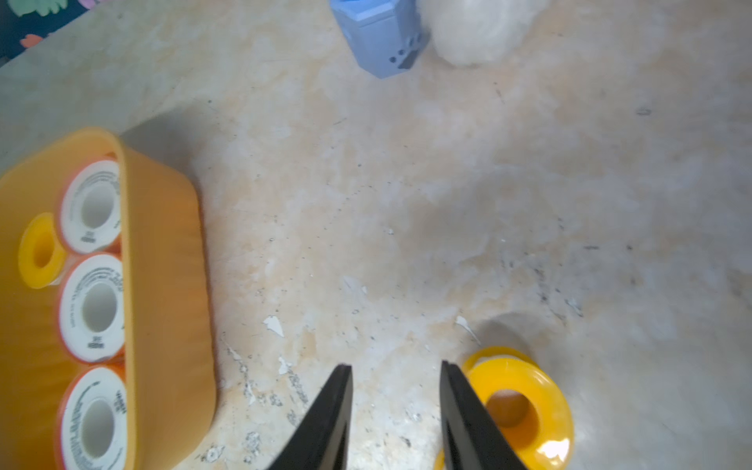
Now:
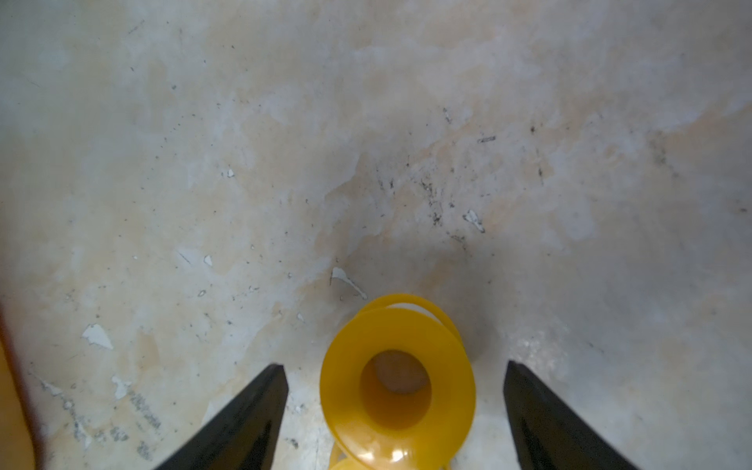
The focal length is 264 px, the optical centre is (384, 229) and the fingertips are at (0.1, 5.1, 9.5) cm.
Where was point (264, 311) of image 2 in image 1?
[400, 336]
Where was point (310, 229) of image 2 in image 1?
[444, 284]
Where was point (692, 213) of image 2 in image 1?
out of view
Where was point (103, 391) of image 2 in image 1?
[270, 366]
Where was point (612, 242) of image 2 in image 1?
[690, 348]
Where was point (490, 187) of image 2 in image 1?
[590, 283]
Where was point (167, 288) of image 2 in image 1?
[330, 302]
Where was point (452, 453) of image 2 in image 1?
out of view
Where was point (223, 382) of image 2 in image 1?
[360, 381]
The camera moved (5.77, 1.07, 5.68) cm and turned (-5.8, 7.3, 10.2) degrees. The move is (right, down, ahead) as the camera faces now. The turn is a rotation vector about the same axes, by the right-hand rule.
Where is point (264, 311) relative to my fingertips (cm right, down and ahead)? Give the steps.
Same point in image 1: (400, 336)
Lens distortion: small
With the camera's turn undone = (400, 336) rotated by (5.8, -7.3, -10.2) degrees = (382, 304)
Shift in x = 382 − 264 = 118 px
Pixels from centre = 382 − 384 = -2 px
Depth = (focal length × move right − pixels from centre × move ahead) ÷ shift = (264 × 5.77 − (-2) × 5.68) ÷ 118 = (1523.28 − (-11.36)) ÷ 118 = 1534.64 ÷ 118 = 13.0 cm
Right of the camera ≈ -5.9 cm
Down from the camera ≈ 3.8 cm
Offset = (right, down, depth) − fingertips = (-5.9, 3.8, 13.0) − (0.1, 5.1, 9.5) = (-6.0, -1.3, 3.5) cm
Is that point where the fingertips would close? no
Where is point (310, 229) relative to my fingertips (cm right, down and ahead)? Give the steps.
Same point in image 1: (444, 284)
Lens distortion: small
With the camera's turn undone = (444, 284) rotated by (5.8, -7.3, -10.2) degrees = (415, 248)
Shift in x = 415 − 310 = 105 px
Pixels from centre = 415 − 384 = 31 px
Depth = (focal length × move right − pixels from centre × move ahead) ÷ shift = (264 × 5.77 − 31 × 5.68) ÷ 105 = (1523.28 − 176.08) ÷ 105 = 1347.2 ÷ 105 = 12.8 cm
Right of the camera = (x − centre x) × depth ÷ focal length = (310 − 384) × 12.8 ÷ 264 = -3.6 cm
Down from the camera = (y − centre y) × depth ÷ focal length = (229 − 229) × 12.8 ÷ 264 = 0.0 cm
Offset = (right, down, depth) − fingertips = (-3.6, 0.0, 12.8) − (0.1, 5.1, 9.5) = (-3.7, -5.1, 3.3) cm
Is that point where the fingertips would close? no
